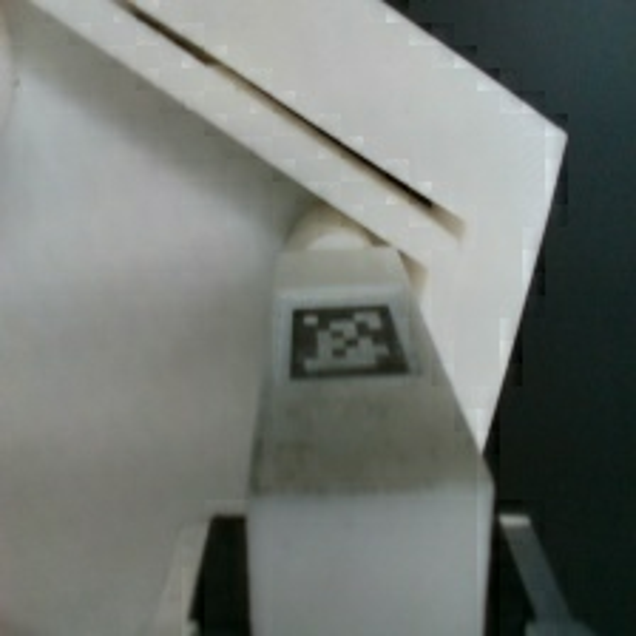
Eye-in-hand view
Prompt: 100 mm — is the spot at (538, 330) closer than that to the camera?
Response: No

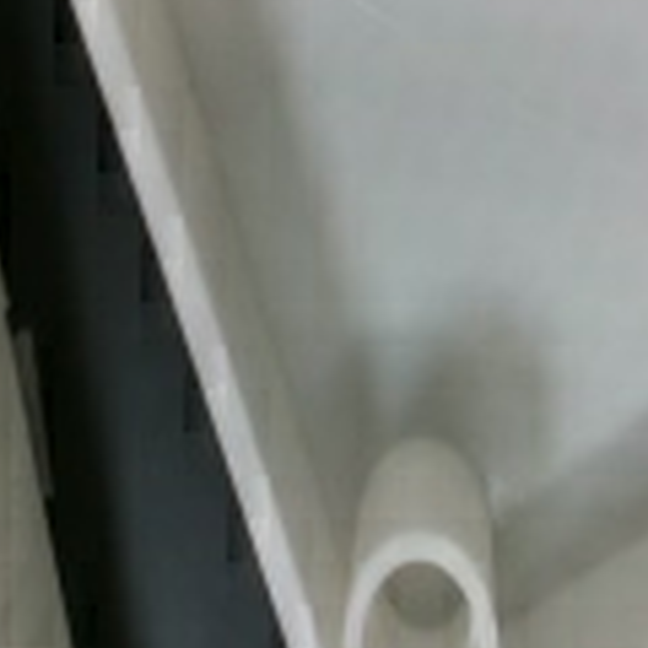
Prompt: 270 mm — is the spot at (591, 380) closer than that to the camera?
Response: Yes

